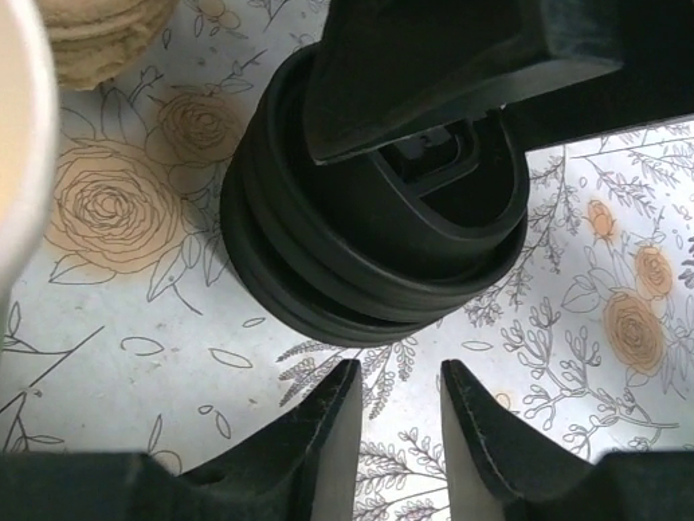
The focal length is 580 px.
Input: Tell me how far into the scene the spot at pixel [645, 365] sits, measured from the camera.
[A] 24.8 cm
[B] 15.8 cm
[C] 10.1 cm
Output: A
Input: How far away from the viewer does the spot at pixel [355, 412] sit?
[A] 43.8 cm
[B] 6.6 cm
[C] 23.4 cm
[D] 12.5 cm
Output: D
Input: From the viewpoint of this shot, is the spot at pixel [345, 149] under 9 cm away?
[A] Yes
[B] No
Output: B
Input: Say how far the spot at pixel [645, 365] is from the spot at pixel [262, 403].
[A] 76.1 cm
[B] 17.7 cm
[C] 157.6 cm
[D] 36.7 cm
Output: B
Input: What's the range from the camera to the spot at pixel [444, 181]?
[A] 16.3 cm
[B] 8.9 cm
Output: A
